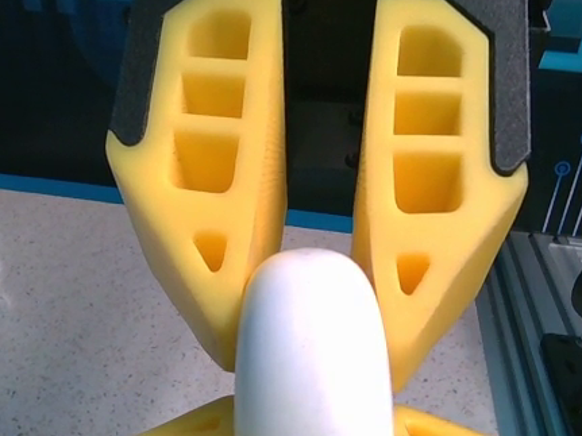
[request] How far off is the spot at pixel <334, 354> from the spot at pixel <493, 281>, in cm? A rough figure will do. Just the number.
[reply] 54
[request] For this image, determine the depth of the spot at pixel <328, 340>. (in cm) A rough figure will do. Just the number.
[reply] 6
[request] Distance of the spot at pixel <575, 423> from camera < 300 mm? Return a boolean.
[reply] false
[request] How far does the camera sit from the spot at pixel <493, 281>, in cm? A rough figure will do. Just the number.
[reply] 55
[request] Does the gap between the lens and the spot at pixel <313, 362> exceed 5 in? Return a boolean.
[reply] false
